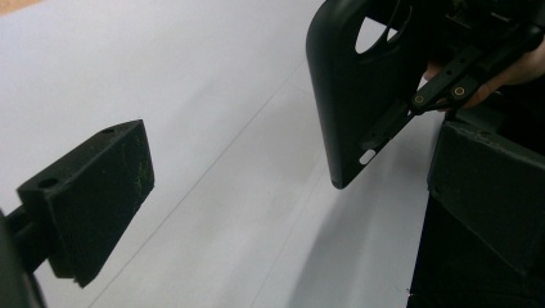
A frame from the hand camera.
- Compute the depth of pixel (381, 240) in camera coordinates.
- 25.3 centimeters
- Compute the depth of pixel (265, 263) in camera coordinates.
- 22.0 centimeters
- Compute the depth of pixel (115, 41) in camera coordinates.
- 32.7 centimeters
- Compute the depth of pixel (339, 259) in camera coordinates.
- 23.5 centimeters
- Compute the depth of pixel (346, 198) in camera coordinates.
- 27.0 centimeters
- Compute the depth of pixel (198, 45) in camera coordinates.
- 35.3 centimeters
